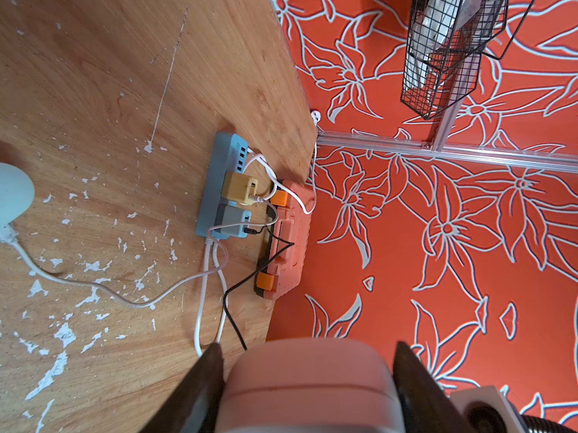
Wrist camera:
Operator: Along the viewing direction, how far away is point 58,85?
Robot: 23.1 cm
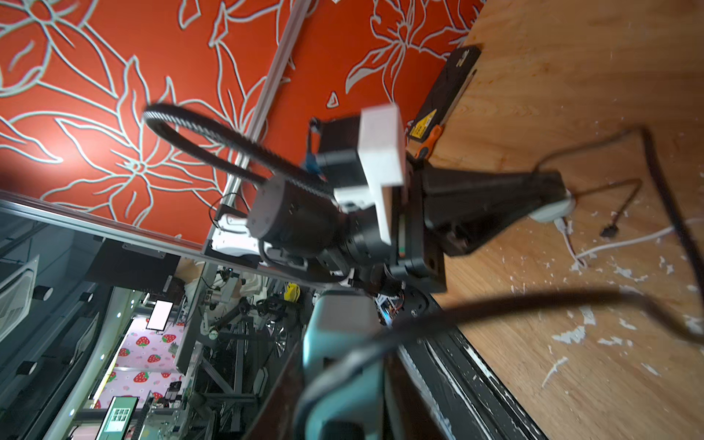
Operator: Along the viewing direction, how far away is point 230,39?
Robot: 58.2 cm
